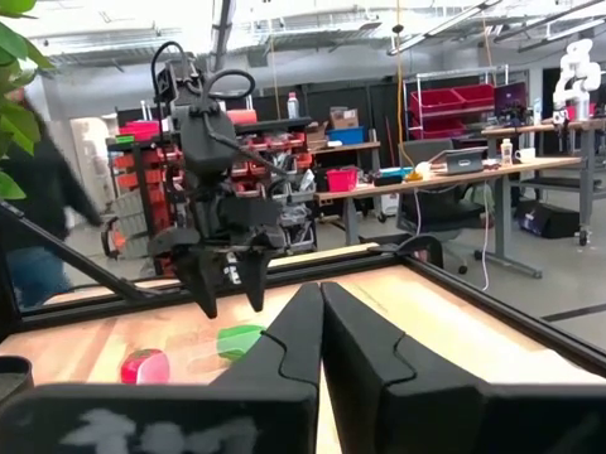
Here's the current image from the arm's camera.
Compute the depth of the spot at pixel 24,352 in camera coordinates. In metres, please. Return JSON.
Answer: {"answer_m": 0.60}
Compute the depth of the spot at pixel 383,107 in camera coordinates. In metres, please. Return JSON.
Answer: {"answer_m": 4.32}
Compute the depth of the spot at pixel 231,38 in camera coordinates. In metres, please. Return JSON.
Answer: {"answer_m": 4.70}
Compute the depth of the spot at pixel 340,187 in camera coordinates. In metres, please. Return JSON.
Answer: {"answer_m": 2.57}
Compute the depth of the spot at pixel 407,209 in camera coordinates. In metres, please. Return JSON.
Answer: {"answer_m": 3.13}
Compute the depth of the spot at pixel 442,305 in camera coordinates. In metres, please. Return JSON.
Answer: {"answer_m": 0.61}
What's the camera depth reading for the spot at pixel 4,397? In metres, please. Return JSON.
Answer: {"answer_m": 0.30}
